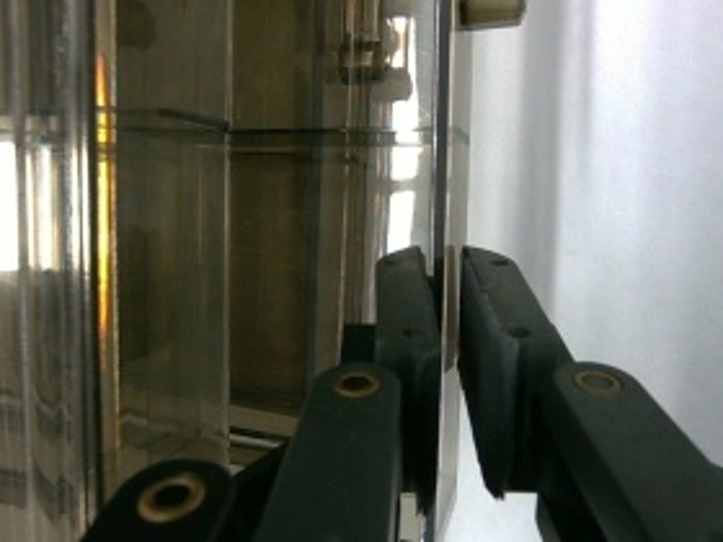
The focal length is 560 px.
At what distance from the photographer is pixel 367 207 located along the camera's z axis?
6.18 inches

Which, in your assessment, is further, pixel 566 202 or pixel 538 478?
pixel 566 202

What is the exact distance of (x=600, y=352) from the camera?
0.148 metres

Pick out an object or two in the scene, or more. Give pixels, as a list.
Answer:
- box (171, 205)

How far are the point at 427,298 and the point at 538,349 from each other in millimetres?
21

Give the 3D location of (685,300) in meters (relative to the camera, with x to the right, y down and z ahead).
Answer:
(0.084, 0.008, 0.139)

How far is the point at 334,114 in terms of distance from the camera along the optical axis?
15.4 centimetres

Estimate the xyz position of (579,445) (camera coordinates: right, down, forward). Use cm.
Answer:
(2.4, 1.9, 6.0)

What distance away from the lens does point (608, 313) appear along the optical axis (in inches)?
5.76

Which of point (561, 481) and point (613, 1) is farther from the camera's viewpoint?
point (613, 1)

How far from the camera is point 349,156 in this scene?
15.4cm

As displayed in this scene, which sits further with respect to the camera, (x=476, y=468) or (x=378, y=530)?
(x=476, y=468)

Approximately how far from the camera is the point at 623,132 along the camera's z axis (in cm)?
13.9

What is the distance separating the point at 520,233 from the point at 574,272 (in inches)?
0.70

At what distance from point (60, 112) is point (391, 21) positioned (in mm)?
103

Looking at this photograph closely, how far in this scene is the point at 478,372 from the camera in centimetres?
8.7

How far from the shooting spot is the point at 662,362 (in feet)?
0.470

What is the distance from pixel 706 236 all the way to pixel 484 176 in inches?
2.29
